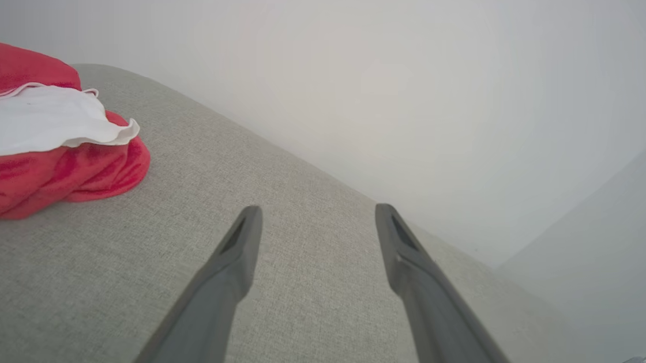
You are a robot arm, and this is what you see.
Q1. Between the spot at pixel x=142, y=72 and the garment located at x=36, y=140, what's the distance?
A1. 16.4 in

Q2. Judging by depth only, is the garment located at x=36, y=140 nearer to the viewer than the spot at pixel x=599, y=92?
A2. Yes

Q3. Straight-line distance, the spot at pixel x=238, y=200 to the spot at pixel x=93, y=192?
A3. I'd say 4.5 in.

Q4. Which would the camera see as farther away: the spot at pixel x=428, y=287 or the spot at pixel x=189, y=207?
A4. The more distant is the spot at pixel x=189, y=207.

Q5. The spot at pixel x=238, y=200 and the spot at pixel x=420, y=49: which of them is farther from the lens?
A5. It would be the spot at pixel x=420, y=49.

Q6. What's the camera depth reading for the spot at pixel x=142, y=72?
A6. Somewhere near 19.8 in.

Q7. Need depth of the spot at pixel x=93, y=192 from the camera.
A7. About 8.2 in from the camera.

